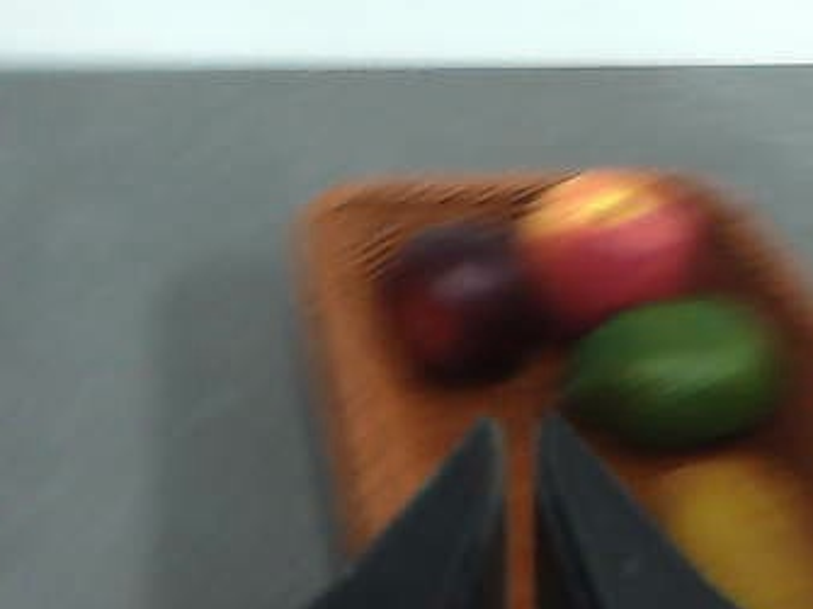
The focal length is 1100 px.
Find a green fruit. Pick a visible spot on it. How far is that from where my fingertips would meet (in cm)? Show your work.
Where the fingertips would meet: pixel (529, 450), depth ≈ 12.3 cm
Green fruit: pixel (683, 372), depth ≈ 39.2 cm
Forward = object depth − fingertip depth = 39.2 − 12.3 = 26.9 cm
Right of the fingertips ≈ 5.7 cm
Down from the fingertips ≈ 3.7 cm
Total distance = √(forward² + right² + down²) = √(26.9² + 5.7² + 3.7²) = 27.7 cm
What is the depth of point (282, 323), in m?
0.48
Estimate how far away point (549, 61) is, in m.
0.80
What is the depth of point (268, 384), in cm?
44.2
